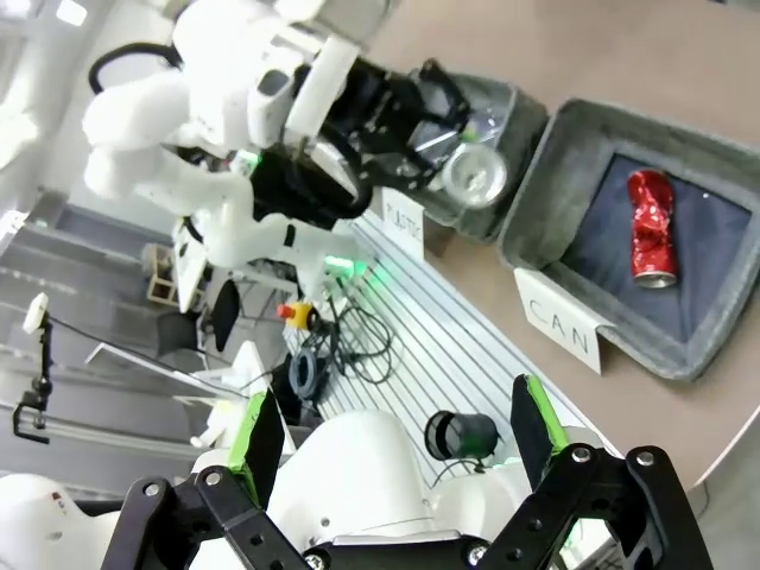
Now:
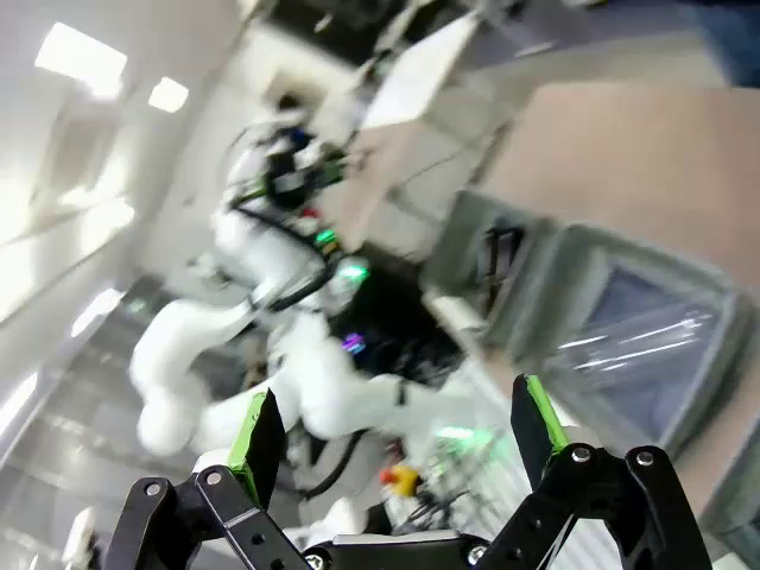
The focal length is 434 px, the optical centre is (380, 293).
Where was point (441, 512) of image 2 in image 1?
[331, 336]
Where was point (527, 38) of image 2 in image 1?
out of view
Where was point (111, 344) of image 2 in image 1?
[18, 264]
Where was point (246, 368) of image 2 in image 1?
[149, 274]
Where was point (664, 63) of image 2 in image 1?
out of view
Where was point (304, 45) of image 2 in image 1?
out of view
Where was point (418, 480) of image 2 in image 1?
[311, 311]
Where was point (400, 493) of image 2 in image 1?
[296, 326]
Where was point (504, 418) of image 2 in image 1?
[379, 246]
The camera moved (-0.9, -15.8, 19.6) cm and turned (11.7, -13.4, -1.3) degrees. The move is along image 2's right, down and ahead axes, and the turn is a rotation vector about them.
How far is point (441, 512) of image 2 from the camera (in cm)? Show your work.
Same point in image 1: (331, 336)
Lens distortion: too large to triangulate
Depth ≈ 88.8 cm
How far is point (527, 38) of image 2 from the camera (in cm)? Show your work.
Same point in image 1: out of view, so can't triangulate
Depth ≈ 297.7 cm
